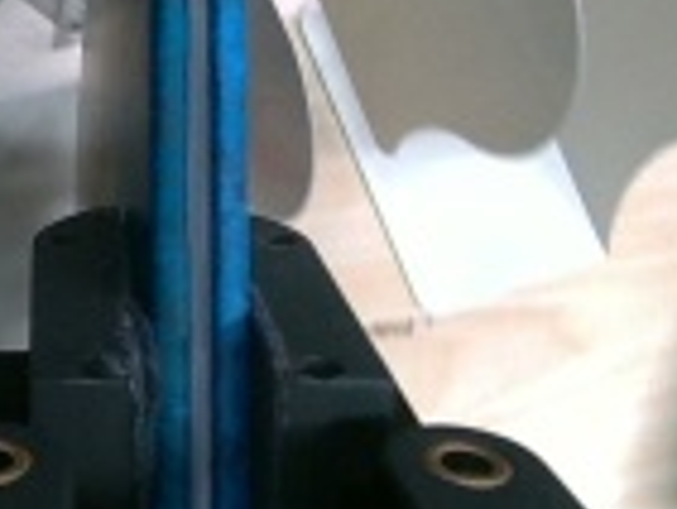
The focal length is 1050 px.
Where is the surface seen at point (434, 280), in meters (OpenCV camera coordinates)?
(0.035, 0.010, 0.433)

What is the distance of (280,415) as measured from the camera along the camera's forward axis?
0.078m

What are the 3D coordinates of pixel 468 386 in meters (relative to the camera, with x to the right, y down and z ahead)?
(0.047, 0.051, 0.429)

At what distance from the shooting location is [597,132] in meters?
0.441

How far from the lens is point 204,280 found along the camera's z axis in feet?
0.280

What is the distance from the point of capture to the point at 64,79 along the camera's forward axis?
0.391 metres

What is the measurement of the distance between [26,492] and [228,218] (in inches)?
1.18

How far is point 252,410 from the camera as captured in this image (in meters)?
0.083

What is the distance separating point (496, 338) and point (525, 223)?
0.162ft

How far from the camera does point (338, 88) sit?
0.433m

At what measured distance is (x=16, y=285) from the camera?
36.7 centimetres

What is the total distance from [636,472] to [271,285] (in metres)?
0.383

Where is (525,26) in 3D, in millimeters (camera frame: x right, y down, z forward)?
(50, -64, 313)

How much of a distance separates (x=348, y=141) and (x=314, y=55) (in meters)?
0.038

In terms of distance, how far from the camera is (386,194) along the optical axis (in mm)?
432

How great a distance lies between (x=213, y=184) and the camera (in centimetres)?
8.7
